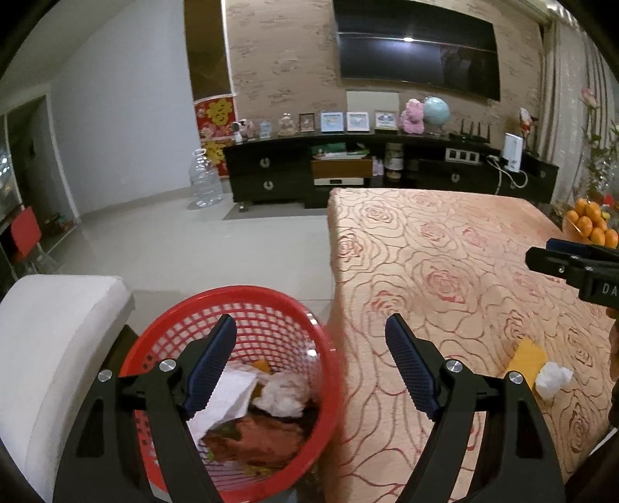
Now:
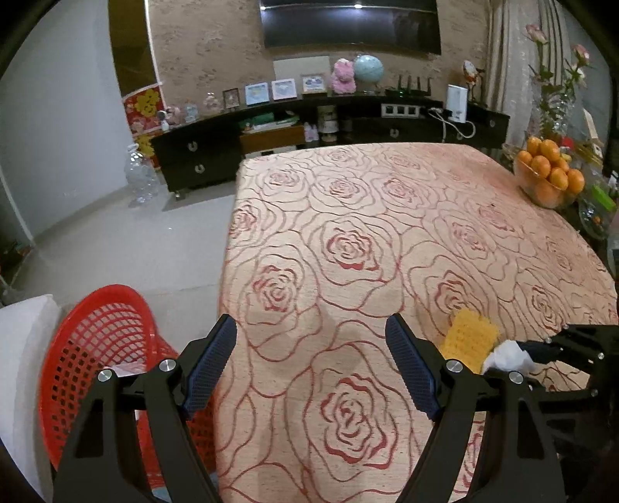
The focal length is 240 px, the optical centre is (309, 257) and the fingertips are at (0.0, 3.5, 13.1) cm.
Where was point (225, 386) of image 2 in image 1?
[355, 386]
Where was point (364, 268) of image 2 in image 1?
[456, 301]
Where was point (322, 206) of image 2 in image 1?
[418, 245]
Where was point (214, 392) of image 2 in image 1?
[340, 391]
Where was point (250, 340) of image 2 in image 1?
[374, 349]
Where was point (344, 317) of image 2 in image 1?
[445, 337]
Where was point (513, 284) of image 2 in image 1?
[556, 324]
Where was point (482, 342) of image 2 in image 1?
[535, 361]
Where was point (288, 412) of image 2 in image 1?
[407, 407]
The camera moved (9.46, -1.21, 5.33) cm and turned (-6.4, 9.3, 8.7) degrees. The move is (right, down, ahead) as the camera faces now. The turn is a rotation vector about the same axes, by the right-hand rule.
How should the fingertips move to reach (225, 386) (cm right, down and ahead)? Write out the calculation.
Match in image 1: (355, 386)
Lens distortion: too large to triangulate
Estimated depth ≈ 16.9 cm
Right of the camera ≈ -6.9 cm
Down from the camera ≈ 10.7 cm
From the fingertips = (right, down, depth) - fingertips = (-6.9, 10.7, 16.9) - (0.0, 3.5, 13.1) = (-6.9, 7.2, 3.8) cm
Would the fingertips close on that exact spot? no
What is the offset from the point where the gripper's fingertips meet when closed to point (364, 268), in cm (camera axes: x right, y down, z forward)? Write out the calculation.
Match in image 1: (456, 301)
Lens distortion: too large to triangulate
Estimated depth ≈ 25.1 cm
Right of the camera ≈ 5.9 cm
Down from the camera ≈ 1.2 cm
From the fingertips = (right, down, depth) - fingertips = (5.9, 1.2, 25.1) - (0.0, 3.5, 13.1) = (5.9, -2.3, 12.0) cm
Would the fingertips close on that exact spot? no
